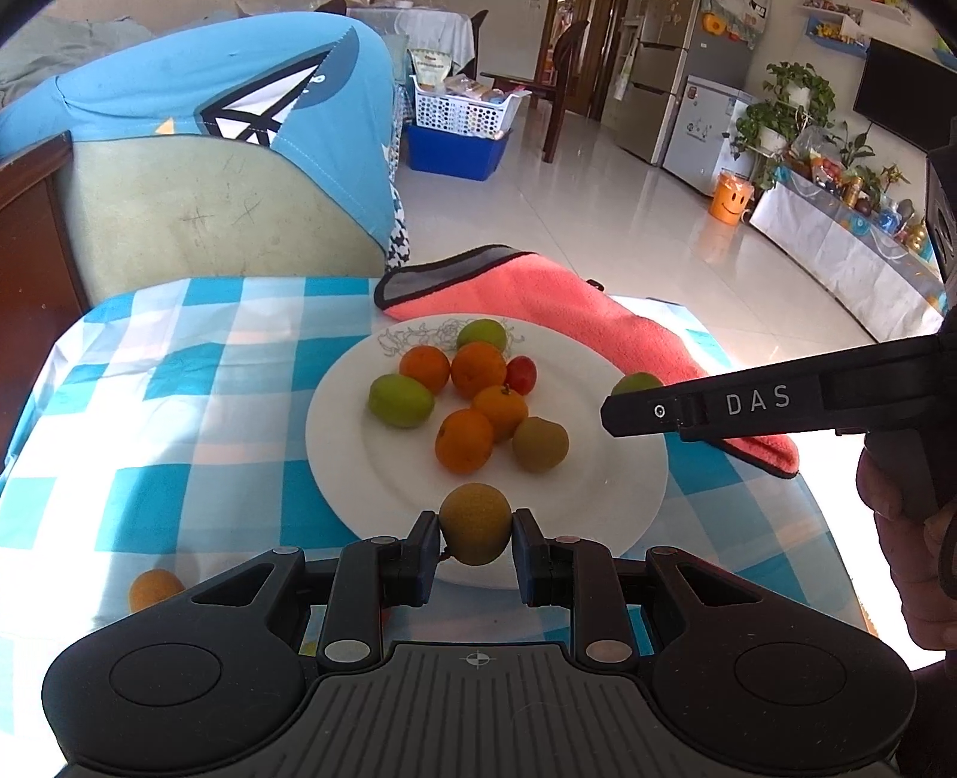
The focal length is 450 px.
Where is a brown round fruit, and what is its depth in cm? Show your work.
Location: (476, 524)
Opposite edges: (475, 483), (475, 566)
Apparent size = 566 - 483 = 83 px
Actual size ≈ 2.8 cm
Depth = focal length * actual size / apparent size = 450 * 2.8 / 83 = 15.2 cm
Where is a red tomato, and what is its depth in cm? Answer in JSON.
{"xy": [521, 374], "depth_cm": 27.0}
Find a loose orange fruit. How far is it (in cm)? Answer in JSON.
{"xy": [156, 590], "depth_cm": 14.2}
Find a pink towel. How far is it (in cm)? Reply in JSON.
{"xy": [569, 312], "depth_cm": 32.9}
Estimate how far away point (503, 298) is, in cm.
34.2
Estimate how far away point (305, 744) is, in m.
0.04
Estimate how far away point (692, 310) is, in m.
1.14
